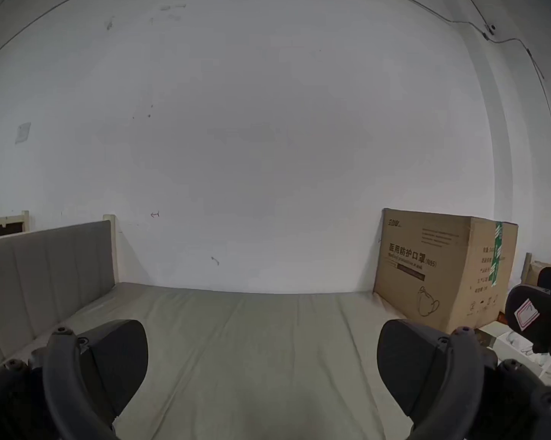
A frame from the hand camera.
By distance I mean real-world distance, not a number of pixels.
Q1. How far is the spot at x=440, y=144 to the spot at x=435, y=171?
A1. 21.1 cm

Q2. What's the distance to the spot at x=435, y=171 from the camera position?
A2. 117.5 cm

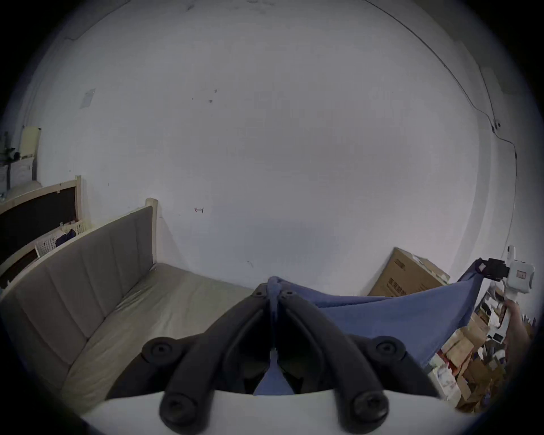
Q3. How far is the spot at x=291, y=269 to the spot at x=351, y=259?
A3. 37.8 cm

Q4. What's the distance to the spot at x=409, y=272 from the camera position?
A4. 72.2 cm

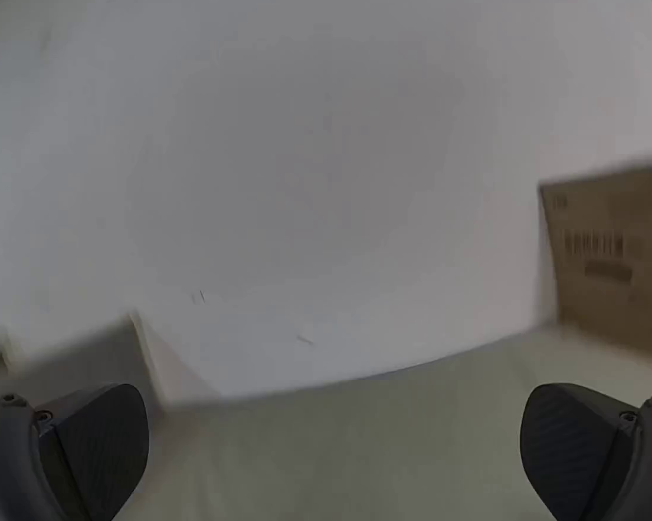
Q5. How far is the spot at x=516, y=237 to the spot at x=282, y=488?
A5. 104.8 cm

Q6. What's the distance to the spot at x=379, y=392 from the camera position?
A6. 92.8 cm

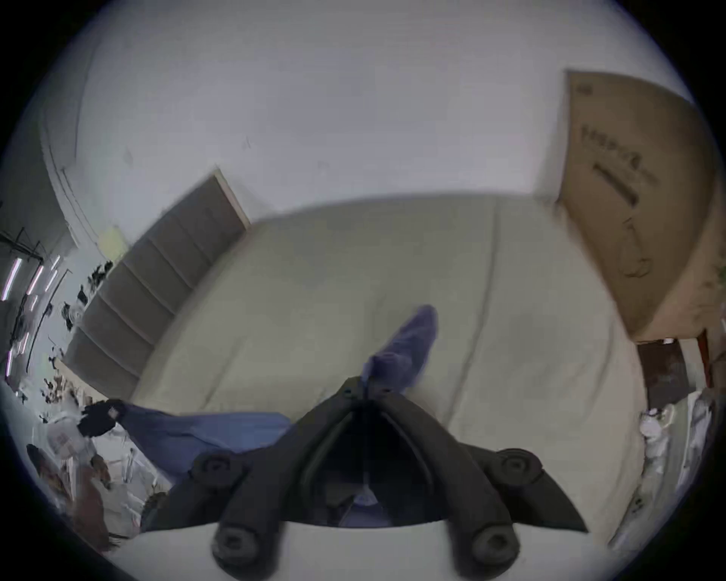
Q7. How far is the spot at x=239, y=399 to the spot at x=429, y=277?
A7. 49.5 cm

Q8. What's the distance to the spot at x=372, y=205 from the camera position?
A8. 76.6 cm

